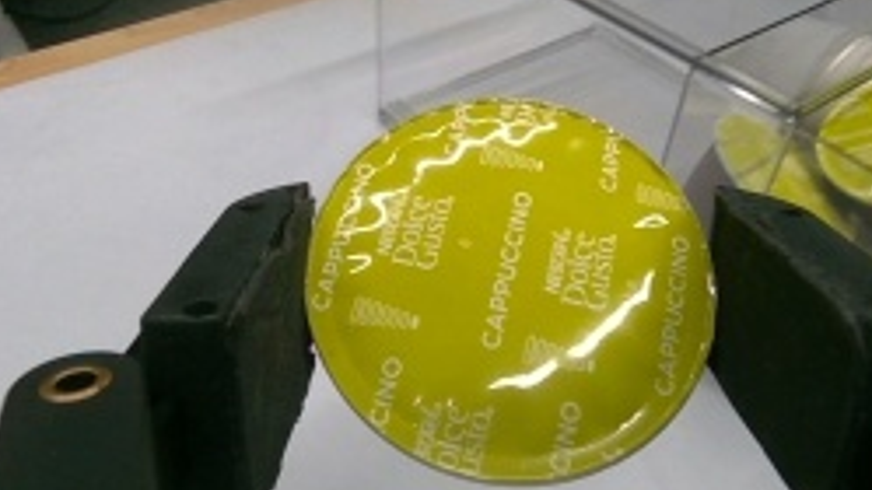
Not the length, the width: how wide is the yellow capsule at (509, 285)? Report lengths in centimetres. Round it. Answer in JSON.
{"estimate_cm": 5}
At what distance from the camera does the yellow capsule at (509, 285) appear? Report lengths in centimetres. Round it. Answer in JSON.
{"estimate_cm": 9}
